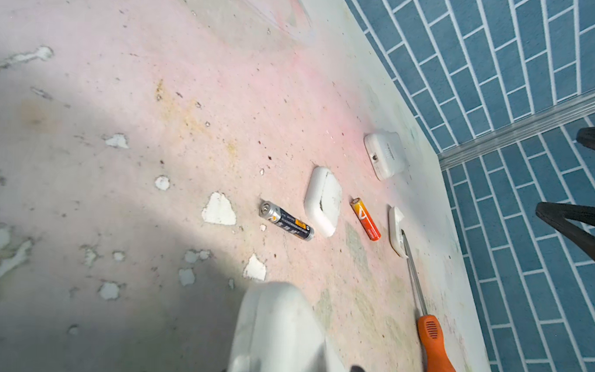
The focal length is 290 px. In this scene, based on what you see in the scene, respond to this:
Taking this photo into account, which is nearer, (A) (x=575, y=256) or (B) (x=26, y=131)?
(B) (x=26, y=131)

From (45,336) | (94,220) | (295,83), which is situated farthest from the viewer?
(295,83)

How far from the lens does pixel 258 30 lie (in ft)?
0.824

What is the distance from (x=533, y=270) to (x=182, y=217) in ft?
2.438

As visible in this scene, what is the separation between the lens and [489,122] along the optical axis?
76.0 centimetres

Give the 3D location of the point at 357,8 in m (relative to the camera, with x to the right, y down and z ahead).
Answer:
(0.108, -0.298, 0.564)

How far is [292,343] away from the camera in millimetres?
82

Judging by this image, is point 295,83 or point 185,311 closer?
point 185,311

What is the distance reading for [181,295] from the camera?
0.120m

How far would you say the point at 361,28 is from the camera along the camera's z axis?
0.589 metres

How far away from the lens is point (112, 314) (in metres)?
0.099

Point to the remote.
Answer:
(280, 346)

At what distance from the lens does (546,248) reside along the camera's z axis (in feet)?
2.026

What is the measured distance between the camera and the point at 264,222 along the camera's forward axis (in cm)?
17.6

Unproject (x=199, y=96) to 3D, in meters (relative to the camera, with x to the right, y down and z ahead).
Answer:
(-0.057, -0.047, 0.170)

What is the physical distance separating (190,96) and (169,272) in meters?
0.091

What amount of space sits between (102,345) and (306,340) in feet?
0.227

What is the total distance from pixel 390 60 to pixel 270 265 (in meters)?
0.589
